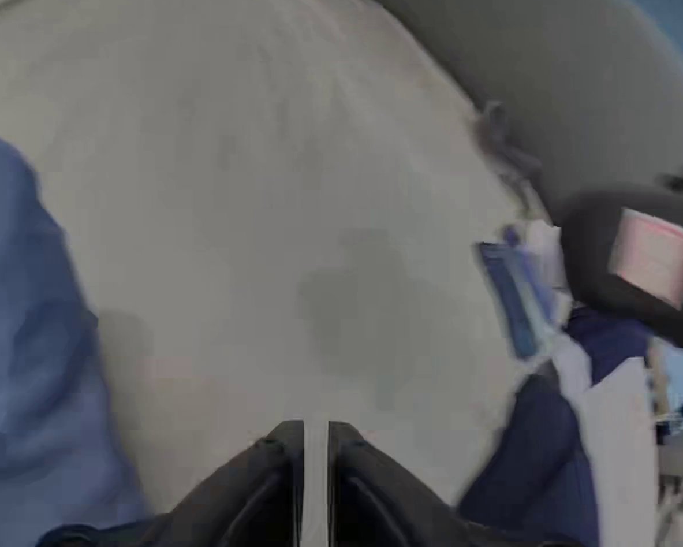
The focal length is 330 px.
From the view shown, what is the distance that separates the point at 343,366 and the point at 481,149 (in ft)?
1.801

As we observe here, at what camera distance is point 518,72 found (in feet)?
1.943

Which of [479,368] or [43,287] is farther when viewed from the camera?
[479,368]

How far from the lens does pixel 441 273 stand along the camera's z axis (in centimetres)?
29.0

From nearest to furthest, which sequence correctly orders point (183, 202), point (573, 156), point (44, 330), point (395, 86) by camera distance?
1. point (44, 330)
2. point (183, 202)
3. point (395, 86)
4. point (573, 156)

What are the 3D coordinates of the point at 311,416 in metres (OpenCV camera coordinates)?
(-0.015, 0.074, 0.159)

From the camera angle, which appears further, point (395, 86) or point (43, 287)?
point (395, 86)

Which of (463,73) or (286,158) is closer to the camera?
(286,158)

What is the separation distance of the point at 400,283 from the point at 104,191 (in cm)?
20.4

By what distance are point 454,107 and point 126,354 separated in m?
0.684

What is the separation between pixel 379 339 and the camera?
208 millimetres

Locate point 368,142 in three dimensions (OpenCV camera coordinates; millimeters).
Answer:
(27, -129, 308)

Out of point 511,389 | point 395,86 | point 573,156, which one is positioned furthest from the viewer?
point 573,156

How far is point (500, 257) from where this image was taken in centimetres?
39.0

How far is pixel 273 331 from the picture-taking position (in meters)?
0.166

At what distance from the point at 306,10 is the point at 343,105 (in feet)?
0.864

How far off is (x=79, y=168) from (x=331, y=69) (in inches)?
12.15

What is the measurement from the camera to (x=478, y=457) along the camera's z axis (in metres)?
0.225

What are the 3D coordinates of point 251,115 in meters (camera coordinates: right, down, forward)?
(-0.066, -0.120, 0.224)

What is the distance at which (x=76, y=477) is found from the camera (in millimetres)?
82

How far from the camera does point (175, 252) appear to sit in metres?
0.149

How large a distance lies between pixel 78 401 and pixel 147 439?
0.108 feet

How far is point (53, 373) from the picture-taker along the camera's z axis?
3.57 inches
